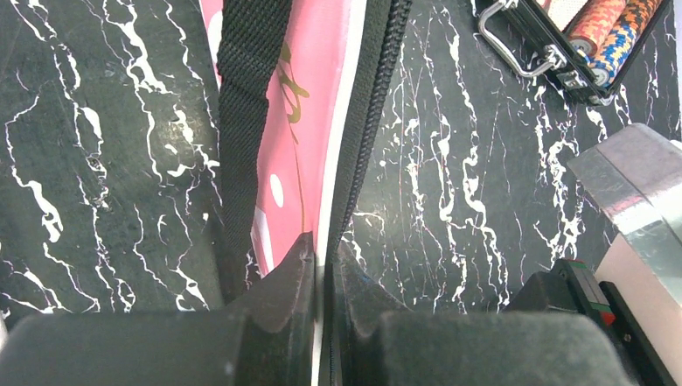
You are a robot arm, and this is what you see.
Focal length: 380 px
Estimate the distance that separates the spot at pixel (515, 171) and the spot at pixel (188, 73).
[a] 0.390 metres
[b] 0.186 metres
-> a
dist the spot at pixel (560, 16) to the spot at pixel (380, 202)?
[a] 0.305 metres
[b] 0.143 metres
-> a
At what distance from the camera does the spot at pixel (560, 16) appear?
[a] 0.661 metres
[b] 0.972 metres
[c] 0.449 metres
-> c
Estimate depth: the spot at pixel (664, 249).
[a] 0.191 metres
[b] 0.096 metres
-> b
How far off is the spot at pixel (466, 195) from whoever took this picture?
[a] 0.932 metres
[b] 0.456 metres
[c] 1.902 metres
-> b
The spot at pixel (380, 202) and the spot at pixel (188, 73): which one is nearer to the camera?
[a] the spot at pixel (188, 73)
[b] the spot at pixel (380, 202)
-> a
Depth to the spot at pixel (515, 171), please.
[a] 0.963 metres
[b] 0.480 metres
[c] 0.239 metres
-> b
